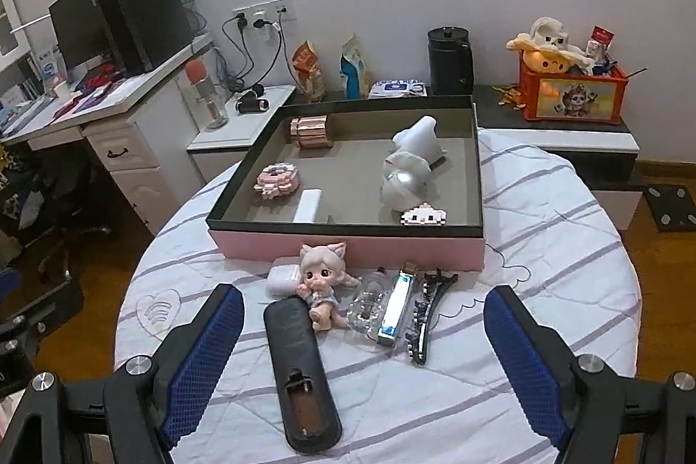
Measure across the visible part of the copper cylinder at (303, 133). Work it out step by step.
True size ≈ 5.5 cm
Endpoints: (290, 135), (328, 131)
Size in pixels = sqrt((328 - 290)^2 + (135 - 131)^2) = 38 px
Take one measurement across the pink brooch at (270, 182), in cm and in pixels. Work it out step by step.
True size ≈ 5.8 cm
Endpoints: (253, 186), (298, 176)
Size in pixels = sqrt((298 - 253)^2 + (186 - 176)^2) = 46 px
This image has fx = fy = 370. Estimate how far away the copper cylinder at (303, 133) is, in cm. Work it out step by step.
Distance from the camera = focal length * true size / size in pixels = 370 * 5.5 / 38 = 53.6 cm
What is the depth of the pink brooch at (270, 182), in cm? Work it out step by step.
Distance from the camera = focal length * true size / size in pixels = 370 * 5.8 / 46 = 46.7 cm
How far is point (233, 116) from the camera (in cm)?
128.3
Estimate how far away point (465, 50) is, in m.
1.01
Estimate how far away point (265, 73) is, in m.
1.38
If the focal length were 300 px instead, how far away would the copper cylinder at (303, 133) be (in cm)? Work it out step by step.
Distance from the camera = focal length * true size / size in pixels = 300 * 5.5 / 38 = 43.4 cm
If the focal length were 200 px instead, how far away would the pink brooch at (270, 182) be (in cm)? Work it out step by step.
Distance from the camera = focal length * true size / size in pixels = 200 * 5.8 / 46 = 25.2 cm
